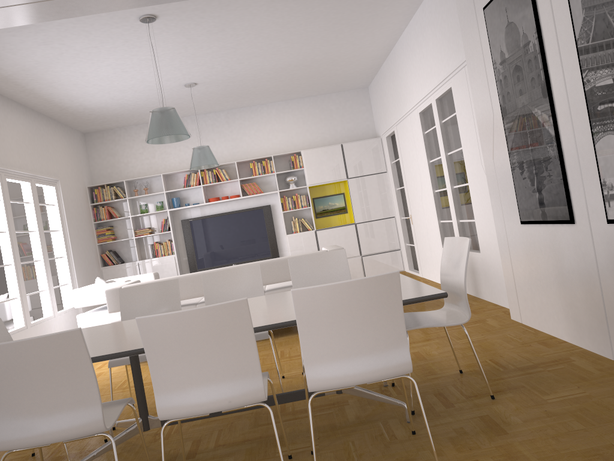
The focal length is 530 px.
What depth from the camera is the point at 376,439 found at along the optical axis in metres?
2.81

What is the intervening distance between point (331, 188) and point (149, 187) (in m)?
3.37

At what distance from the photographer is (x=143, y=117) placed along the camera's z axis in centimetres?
942

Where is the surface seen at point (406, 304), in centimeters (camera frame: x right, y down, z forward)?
(51, 43, 270)

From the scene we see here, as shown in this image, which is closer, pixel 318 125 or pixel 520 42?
pixel 520 42

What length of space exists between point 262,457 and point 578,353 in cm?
225

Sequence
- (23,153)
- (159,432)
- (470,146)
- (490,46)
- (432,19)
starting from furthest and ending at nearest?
(23,153) → (432,19) → (470,146) → (490,46) → (159,432)

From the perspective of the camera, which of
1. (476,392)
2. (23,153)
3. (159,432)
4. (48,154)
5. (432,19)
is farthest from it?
(48,154)

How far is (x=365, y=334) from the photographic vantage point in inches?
91.3

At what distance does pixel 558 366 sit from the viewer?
3.43 meters

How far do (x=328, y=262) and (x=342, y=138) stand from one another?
6.07 meters

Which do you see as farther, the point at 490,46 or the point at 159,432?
the point at 490,46

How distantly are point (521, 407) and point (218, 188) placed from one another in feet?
25.1

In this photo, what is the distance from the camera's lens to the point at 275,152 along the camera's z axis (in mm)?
9989

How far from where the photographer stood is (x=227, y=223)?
32.0 feet

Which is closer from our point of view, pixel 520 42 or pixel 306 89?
pixel 520 42

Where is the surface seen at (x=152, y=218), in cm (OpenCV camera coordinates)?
(-285, -2, 977)

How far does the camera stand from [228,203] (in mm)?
9851

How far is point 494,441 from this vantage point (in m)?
2.56

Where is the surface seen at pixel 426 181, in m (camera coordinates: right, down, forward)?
(1.65, -0.52, 7.35)

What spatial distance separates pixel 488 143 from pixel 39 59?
16.1 feet

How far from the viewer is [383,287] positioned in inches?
89.5

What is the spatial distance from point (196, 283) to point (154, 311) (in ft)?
5.06
